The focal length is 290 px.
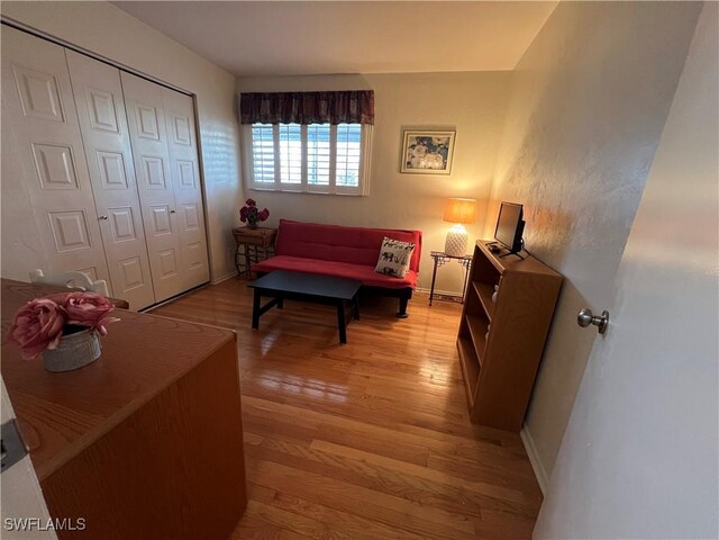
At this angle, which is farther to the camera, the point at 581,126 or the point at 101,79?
the point at 101,79

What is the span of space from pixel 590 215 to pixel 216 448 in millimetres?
1696

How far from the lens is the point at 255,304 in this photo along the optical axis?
2.56 metres

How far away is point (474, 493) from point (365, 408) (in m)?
0.68

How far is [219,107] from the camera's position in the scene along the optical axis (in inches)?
135

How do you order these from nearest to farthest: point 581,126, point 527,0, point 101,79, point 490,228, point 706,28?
1. point 706,28
2. point 581,126
3. point 527,0
4. point 101,79
5. point 490,228

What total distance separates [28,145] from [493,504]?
132 inches

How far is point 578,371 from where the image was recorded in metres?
1.17

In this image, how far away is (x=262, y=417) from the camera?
1.65 meters

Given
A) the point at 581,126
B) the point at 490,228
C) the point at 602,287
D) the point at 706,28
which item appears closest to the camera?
the point at 706,28

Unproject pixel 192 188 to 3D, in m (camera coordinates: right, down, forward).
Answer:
(-1.87, -0.91, 3.22)

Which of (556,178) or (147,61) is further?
(147,61)

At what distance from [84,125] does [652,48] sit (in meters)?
3.31

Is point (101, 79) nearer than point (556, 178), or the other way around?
point (556, 178)

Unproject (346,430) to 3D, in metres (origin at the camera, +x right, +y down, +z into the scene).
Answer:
(-0.07, 0.88, 1.58)

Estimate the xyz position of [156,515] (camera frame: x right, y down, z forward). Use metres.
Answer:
(-0.53, 0.64, 0.75)

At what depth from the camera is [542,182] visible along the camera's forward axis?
1829 millimetres

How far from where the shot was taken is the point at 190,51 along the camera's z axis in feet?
9.59

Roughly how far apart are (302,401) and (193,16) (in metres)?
3.02

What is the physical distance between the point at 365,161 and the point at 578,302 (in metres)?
2.80

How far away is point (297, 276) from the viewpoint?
276cm

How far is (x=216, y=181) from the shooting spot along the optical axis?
3.52 m

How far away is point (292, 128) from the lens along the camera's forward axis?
11.9 feet
